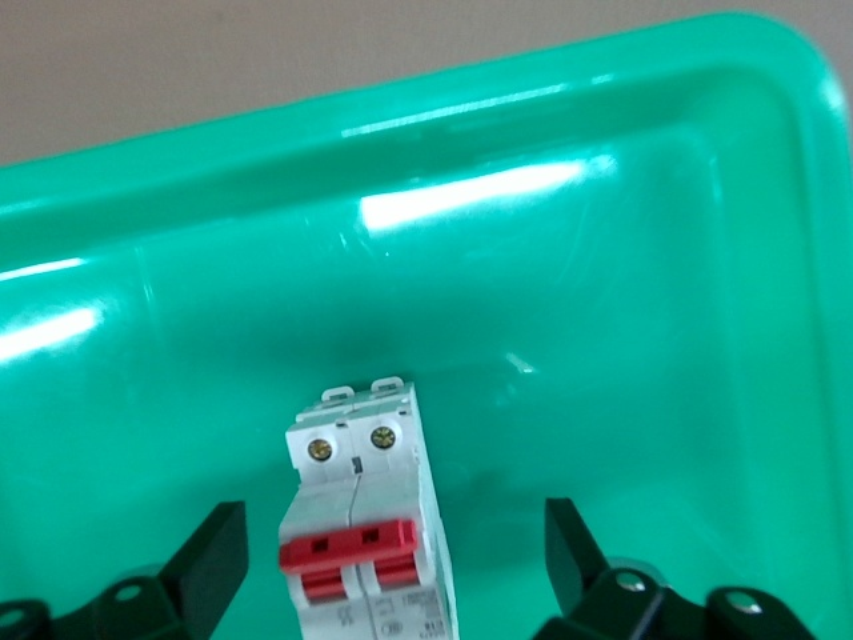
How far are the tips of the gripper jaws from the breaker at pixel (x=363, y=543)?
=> approx. 0.049 meters
